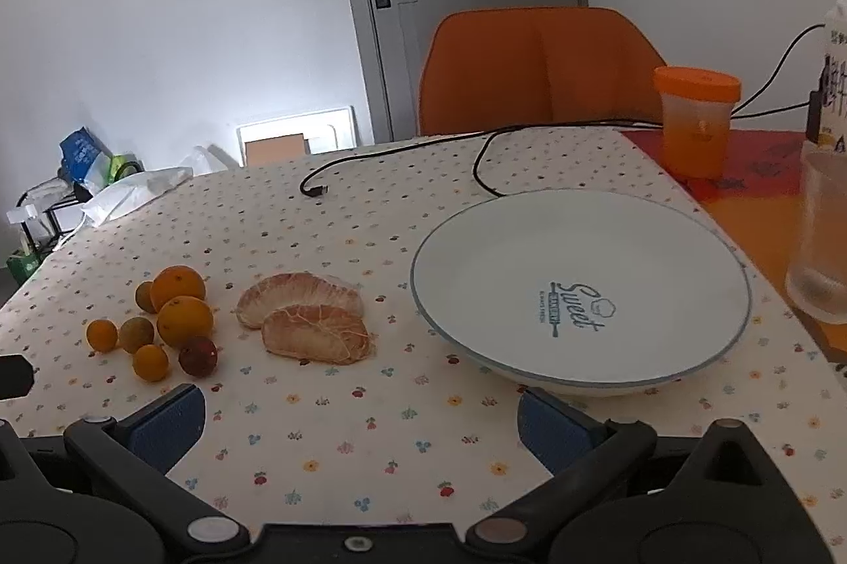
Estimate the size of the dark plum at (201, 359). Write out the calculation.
Physical size ≈ 2.5 cm
Endpoints: (187, 341), (211, 373)
Size in the image = √((211 - 187)² + (373 - 341)²) = 40 px
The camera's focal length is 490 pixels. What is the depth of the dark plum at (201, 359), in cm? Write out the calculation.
Distance from the camera = focal length · physical size / size in the image = 490 · 2.5 / 40 = 30.6 cm
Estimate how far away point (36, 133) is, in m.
1.886
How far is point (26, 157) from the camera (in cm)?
194.6
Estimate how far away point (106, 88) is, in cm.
178.9
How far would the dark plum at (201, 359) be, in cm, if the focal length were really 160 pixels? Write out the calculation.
Distance from the camera = focal length · physical size / size in the image = 160 · 2.5 / 40 = 10.0 cm
